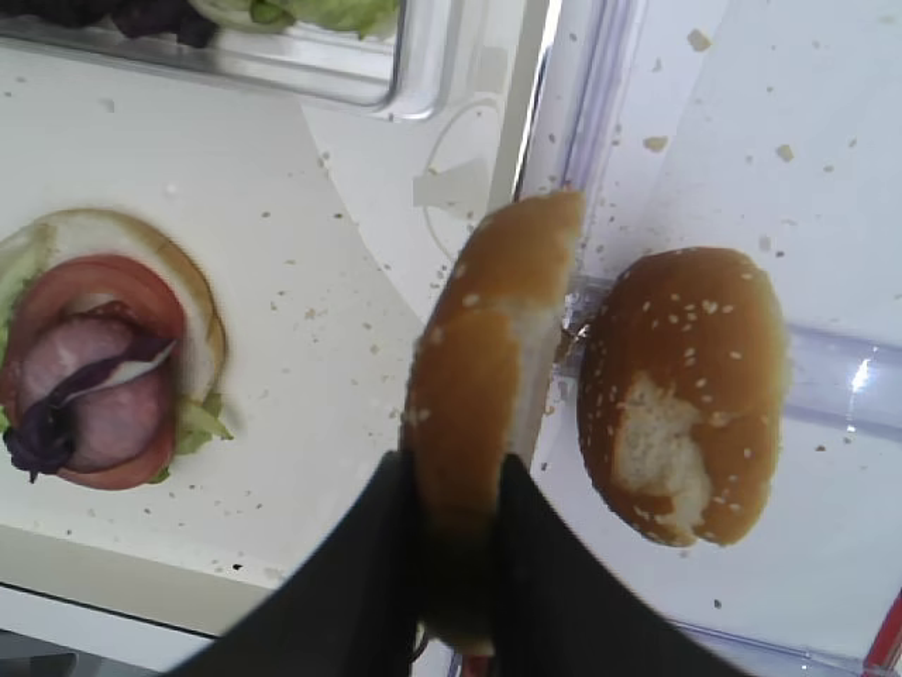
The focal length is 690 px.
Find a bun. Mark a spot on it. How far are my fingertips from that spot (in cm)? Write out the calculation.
Where the fingertips would meet: pixel (453, 507), depth ≈ 11.9 cm
Bun: pixel (684, 363), depth ≈ 17.7 cm
Ahead = object depth - fingertip depth = 17.7 - 11.9 = 5.8 cm
Right of the fingertips ≈ 5.9 cm
Down from the fingertips ≈ -2.1 cm
Distance = √(ahead² + right² + down²) = √(5.8² + 5.9² + (-2.1)²) = 8.5 cm
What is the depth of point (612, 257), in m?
0.245
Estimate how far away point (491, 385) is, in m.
0.096
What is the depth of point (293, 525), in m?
0.299
